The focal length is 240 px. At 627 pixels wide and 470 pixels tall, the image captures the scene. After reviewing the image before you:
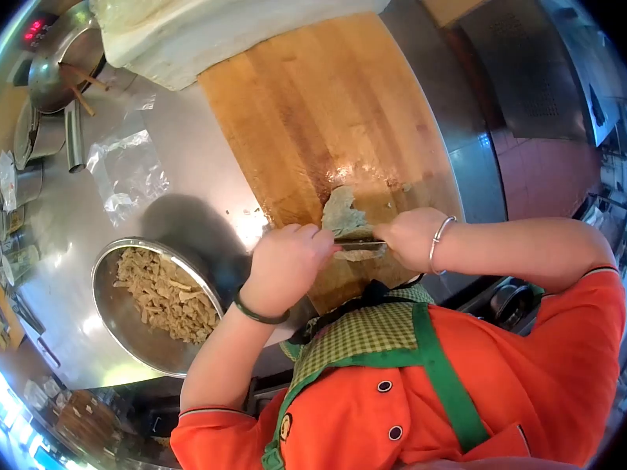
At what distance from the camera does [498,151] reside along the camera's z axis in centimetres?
114.2

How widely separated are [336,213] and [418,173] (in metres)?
0.155

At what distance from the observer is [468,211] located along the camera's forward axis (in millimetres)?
1232

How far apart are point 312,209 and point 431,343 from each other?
254mm

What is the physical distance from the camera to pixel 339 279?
1.343ft

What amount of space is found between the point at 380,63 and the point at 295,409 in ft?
1.540

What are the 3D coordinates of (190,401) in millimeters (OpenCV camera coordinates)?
(-150, 206, 214)

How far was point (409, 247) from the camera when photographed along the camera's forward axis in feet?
0.811

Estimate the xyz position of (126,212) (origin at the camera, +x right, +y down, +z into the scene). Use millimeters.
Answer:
(-354, -47, 352)

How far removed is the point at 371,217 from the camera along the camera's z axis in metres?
0.381

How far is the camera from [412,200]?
0.376 meters

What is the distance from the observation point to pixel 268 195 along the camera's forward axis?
35.2cm

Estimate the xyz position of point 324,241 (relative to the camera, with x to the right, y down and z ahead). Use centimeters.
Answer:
(1.2, 0.7, 26.5)

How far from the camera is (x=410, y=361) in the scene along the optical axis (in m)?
0.172

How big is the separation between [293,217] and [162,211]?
27.9cm

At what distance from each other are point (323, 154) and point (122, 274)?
0.409 meters

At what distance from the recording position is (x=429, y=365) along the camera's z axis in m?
0.159
